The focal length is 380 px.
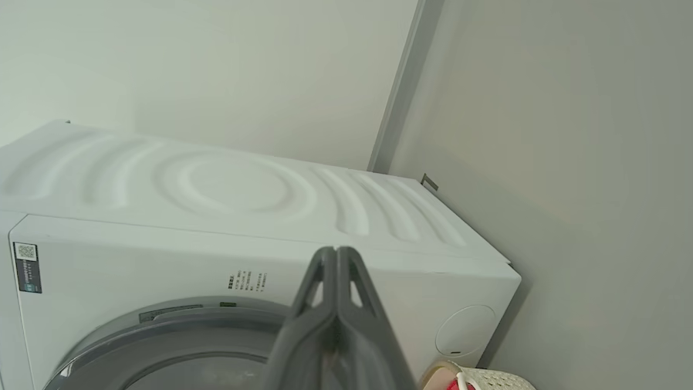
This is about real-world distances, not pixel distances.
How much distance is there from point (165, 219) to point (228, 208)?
0.10 metres

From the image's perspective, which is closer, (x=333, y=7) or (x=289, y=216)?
(x=289, y=216)

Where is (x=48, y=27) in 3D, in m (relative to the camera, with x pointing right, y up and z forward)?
(-0.652, 0.368, 0.834)

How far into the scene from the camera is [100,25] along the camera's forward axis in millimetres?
857

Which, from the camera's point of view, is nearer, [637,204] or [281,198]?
[637,204]

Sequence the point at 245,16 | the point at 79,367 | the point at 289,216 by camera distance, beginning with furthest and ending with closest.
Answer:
the point at 245,16 → the point at 289,216 → the point at 79,367

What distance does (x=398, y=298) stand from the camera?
505 mm

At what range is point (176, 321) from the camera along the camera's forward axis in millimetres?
431

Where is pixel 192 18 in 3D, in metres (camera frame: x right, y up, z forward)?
(-0.348, 0.395, 0.896)

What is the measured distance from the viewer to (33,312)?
422 mm

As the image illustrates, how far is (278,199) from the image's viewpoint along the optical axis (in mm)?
641

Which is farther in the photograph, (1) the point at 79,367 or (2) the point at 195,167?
(2) the point at 195,167

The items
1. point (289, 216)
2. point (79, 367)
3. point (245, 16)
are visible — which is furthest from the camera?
point (245, 16)

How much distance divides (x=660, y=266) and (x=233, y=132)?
2.945ft

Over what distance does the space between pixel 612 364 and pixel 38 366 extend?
0.74 meters

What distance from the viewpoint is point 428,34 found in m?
1.02

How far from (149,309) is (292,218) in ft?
0.78

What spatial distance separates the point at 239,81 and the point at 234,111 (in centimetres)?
7.3

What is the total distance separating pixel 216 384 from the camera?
0.50m

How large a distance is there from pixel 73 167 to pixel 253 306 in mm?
373

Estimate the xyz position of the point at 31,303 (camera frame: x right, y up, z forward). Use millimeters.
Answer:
(-385, -128, 418)

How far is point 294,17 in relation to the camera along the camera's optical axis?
93.4cm

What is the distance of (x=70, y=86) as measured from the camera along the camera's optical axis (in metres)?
0.88
